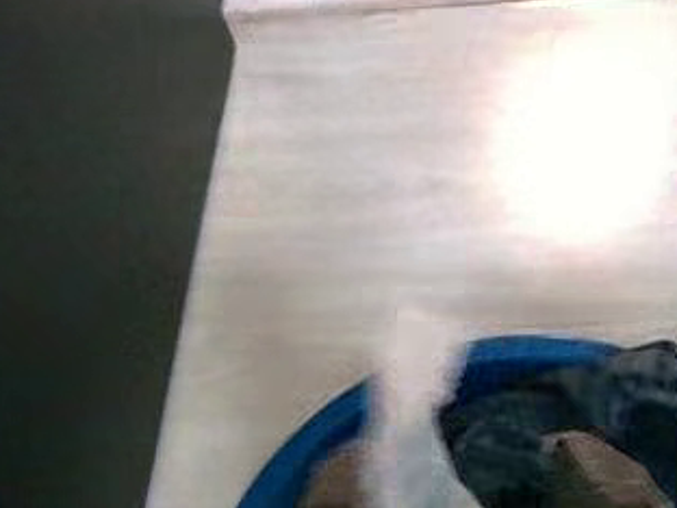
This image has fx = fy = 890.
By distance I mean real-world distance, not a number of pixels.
The direct distance between point x=645, y=370 and point x=482, y=257 works out to 39.8 centimeters.
Seen from the camera, point x=554, y=276 lies at a depth of 73.8 centimeters.
The distance from the camera to point x=380, y=105 comes out to 86.3 centimeters.
The distance from the camera to point x=543, y=268 comes out to 74.4 centimeters.
The distance from the camera to point x=665, y=105 comes out to 80.2 centimeters.
